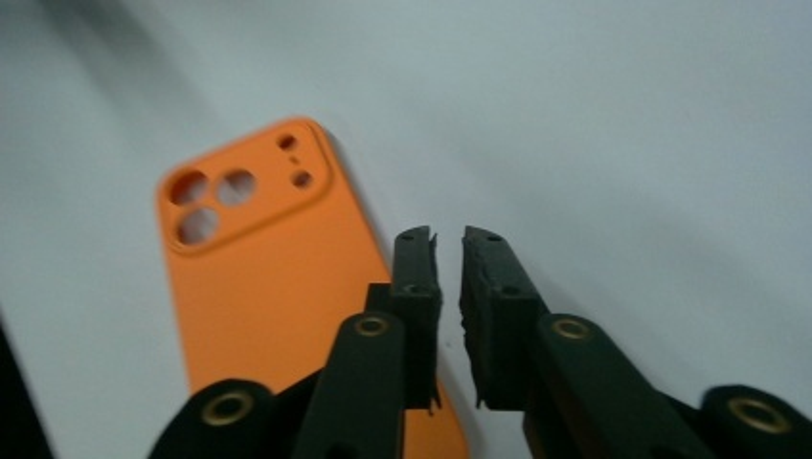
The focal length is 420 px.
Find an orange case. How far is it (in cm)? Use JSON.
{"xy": [274, 261], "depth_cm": 14.6}
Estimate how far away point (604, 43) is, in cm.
18.3
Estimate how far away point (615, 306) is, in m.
0.136
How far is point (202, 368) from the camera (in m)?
0.135
